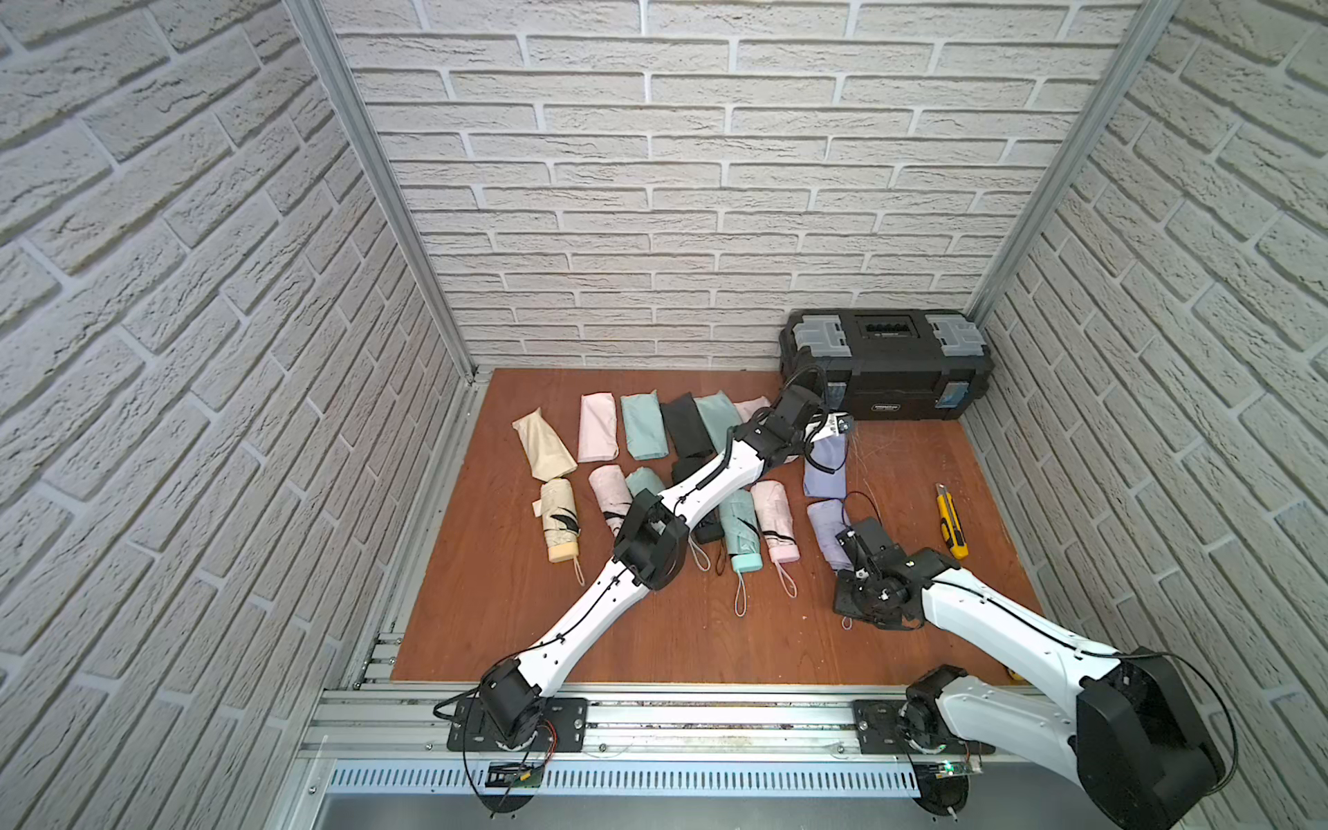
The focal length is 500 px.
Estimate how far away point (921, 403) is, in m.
1.07
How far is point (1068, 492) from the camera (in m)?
0.87
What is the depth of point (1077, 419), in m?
0.85
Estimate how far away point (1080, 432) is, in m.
0.85
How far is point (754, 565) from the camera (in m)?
0.90
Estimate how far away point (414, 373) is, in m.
1.03
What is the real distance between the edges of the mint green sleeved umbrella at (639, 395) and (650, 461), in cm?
16.8
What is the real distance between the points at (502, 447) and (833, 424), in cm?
68.9
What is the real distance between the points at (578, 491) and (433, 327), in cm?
50.0
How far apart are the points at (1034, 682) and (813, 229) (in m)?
0.82
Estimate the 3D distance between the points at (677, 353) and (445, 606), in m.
0.73
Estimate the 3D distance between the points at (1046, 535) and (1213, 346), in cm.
42.8
